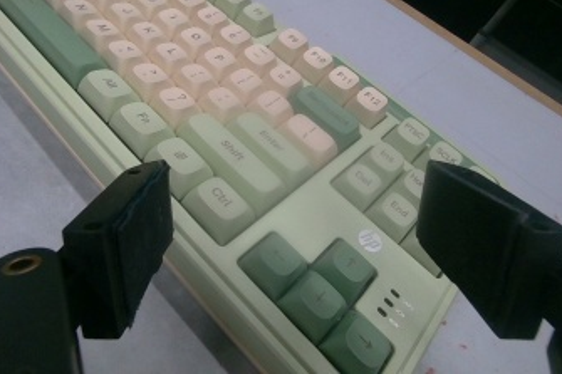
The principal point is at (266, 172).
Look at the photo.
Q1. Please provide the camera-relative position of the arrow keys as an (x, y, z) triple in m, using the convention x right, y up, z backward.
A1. (0.017, -0.040, -0.119)

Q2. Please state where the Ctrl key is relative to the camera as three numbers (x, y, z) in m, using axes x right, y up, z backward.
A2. (-0.017, -0.009, -0.132)

